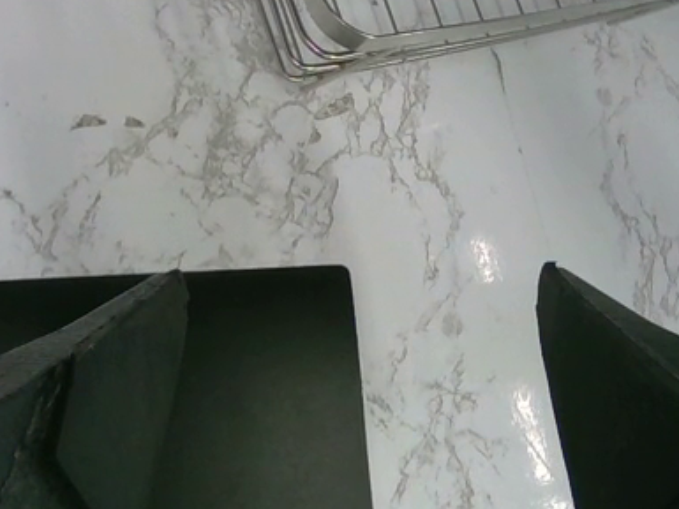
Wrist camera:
Q: What distance is the surface at column 82, row 73 from the camera at? Reply in plain English.
A: Roughly 32.7 cm from the viewpoint.
Q: How far away does the surface at column 639, row 66 sit from the point where this was shot? Reply in plain English.
A: Its depth is about 46.3 cm.
Q: What's the distance between the surface at column 253, row 353 and the surface at column 570, row 191? Reply in plain English.
A: Roughly 22.3 cm in a straight line.
Q: How far would I have to move to get from the surface at column 198, row 14 to the surface at column 558, row 143 in a straight line? Reply in plain English.
A: 23.0 cm
Q: Measured from the camera, is the surface at column 570, row 191 farther than the surface at column 27, row 506?
A: yep
Q: Can you tell me whether the surface at column 558, row 143 or the surface at column 253, row 353 is closer to the camera? Reply in plain English.
A: The surface at column 253, row 353 is nearer.
